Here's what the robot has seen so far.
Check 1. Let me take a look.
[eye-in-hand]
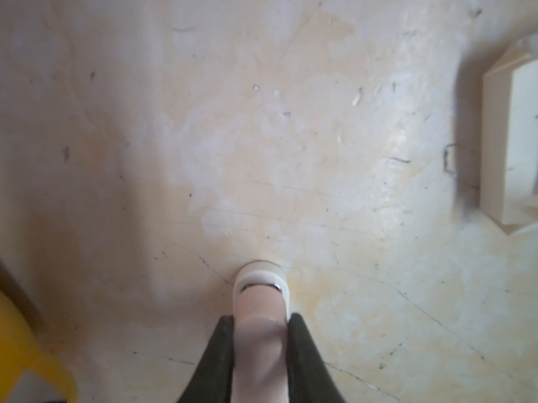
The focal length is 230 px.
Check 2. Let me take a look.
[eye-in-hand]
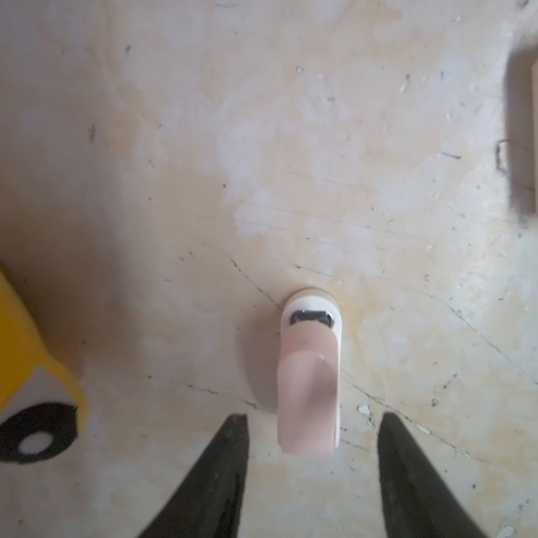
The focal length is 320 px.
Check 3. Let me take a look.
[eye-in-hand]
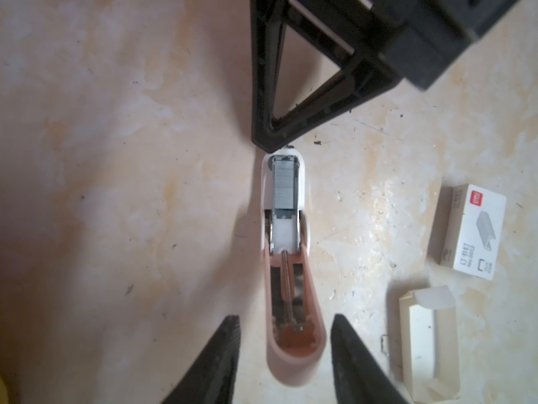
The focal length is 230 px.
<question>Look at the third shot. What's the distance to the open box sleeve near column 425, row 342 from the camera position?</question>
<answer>Approx. 157 mm</answer>
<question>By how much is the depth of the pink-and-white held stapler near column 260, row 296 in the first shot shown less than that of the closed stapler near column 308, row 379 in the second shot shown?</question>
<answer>21 mm</answer>
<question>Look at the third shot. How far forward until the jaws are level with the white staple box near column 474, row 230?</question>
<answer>Approx. 62 mm</answer>
